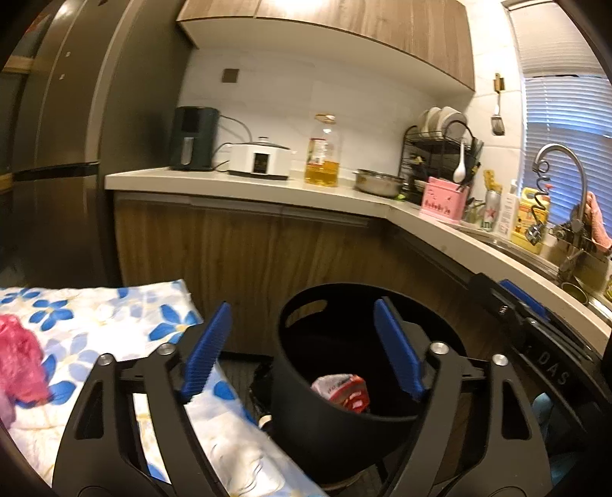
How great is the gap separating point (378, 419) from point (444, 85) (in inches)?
57.45

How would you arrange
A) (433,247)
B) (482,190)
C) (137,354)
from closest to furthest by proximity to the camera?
1. (137,354)
2. (433,247)
3. (482,190)

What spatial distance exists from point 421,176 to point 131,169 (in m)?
1.416

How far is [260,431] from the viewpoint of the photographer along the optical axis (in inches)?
7.32

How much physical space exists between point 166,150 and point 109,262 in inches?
25.98

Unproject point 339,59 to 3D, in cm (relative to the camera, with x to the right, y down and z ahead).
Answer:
(19.6, -100.7, 97.1)

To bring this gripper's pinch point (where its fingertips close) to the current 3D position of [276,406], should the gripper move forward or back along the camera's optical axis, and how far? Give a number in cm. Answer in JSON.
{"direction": "forward", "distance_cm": 7.9}

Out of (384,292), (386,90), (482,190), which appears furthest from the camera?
(386,90)

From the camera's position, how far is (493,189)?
0.724 meters

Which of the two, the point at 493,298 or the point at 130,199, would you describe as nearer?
the point at 493,298

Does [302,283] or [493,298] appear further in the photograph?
[302,283]

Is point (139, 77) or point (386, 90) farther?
point (386, 90)

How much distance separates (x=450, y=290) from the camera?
1.417 feet

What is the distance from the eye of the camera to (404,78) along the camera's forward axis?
1.009m

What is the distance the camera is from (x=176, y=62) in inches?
29.95

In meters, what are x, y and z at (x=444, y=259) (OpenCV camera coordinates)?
(0.320, 0.037, 0.461)

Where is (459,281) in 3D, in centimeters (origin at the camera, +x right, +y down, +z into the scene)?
(32.8, 8.0, 40.6)

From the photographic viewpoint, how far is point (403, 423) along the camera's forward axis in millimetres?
121

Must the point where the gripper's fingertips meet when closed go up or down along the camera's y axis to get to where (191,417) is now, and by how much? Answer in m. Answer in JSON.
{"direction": "down", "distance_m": 0.134}

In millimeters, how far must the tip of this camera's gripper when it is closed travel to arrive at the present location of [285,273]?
652

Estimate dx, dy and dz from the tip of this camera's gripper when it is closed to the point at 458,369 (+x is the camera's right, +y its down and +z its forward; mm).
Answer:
(53, 8, -73)

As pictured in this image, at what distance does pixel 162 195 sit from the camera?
0.635 metres

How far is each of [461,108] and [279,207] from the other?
1.209m

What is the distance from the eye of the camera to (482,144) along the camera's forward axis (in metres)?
0.828

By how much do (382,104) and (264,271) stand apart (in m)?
1.130

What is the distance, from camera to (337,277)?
0.809 m

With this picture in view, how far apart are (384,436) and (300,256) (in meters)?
0.648
